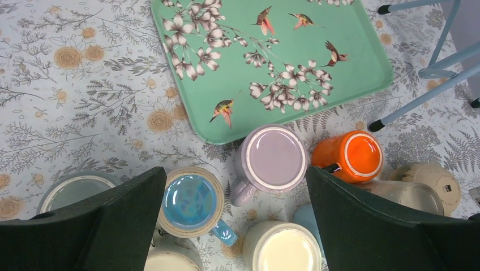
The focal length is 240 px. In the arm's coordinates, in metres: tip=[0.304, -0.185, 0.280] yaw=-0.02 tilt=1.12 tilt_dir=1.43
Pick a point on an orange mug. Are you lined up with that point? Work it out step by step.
Orange mug: at (348, 155)
Spot straight below the gripper: (209, 181)
Offset right in the image: about 0.219 m
Offset up in the image: about 0.043 m
Image right, in the arm's axes = (cos(yaw), sin(yaw)) = (cos(-0.02), sin(-0.02)) = (1.000, -0.020)
Image up, in the arm's axes = (-sin(yaw), cos(yaw)) = (0.020, 1.000)
Move = offset right * image right + offset up * image up = 0.219 * (1.000, -0.020) + 0.043 * (0.020, 1.000) = (0.220, 0.039) m
New position = tip + move = (0.304, -0.185) + (0.220, 0.039) = (0.524, -0.146) m
Distance to move = sqrt(0.220^2 + 0.039^2) = 0.223 m
Lined up (within 0.02 m)? 0.223 >= 0.02, so no
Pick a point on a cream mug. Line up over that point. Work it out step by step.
Cream mug: at (406, 195)
Spot straight below the gripper: (209, 181)
Offset right in the image: about 0.267 m
Offset up in the image: about -0.017 m
Image right, in the arm's axes = (cos(yaw), sin(yaw)) = (cos(-0.02), sin(-0.02)) = (1.000, -0.020)
Image up, in the arm's axes = (-sin(yaw), cos(yaw)) = (0.020, 1.000)
Move = offset right * image right + offset up * image up = 0.267 * (1.000, -0.020) + (-0.017) * (0.020, 1.000) = (0.267, -0.022) m
New position = tip + move = (0.304, -0.185) + (0.267, -0.022) = (0.571, -0.207) m
Distance to move = sqrt(0.267^2 + (-0.022)^2) = 0.268 m
Lined up before moving (within 0.02 m)? 0.268 >= 0.02, so no
